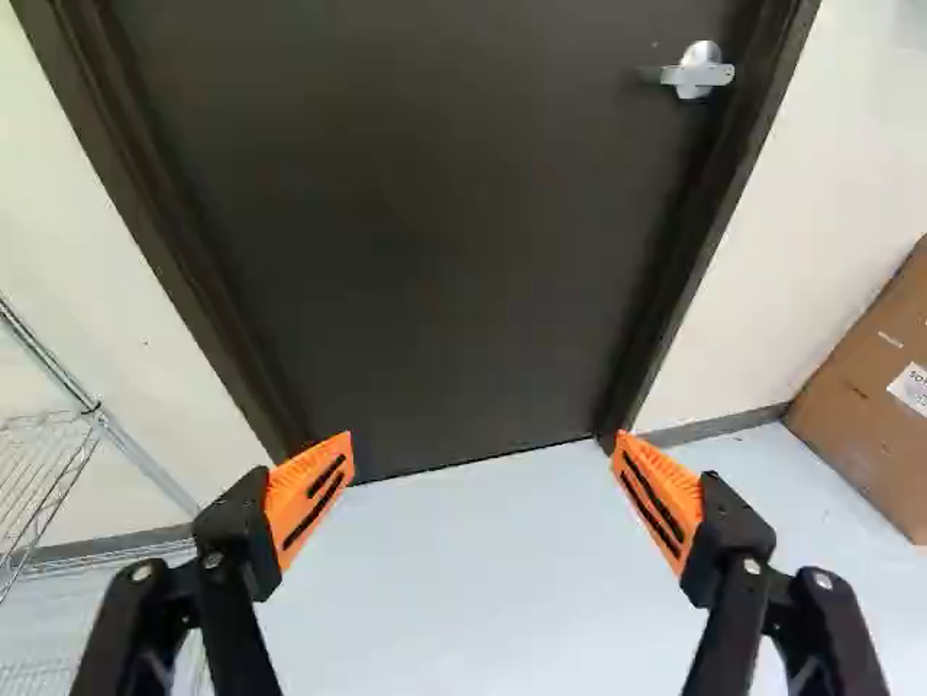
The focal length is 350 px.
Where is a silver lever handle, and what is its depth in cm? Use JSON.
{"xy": [698, 70], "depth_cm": 50.4}
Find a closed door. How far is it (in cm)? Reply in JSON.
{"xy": [422, 234], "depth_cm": 65.0}
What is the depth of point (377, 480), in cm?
106.3
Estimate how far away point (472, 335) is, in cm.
81.8
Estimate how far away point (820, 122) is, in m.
0.603
